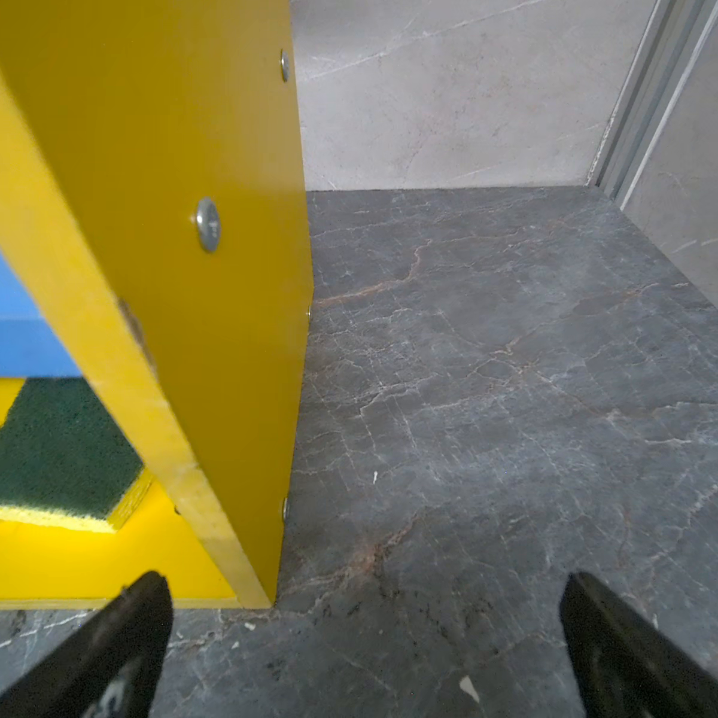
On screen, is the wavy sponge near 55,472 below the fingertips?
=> No.
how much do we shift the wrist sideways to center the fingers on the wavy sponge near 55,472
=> 4.9 in to the left.
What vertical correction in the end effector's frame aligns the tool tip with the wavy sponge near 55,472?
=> 1.0 in down.
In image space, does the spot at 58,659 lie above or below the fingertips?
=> Below.
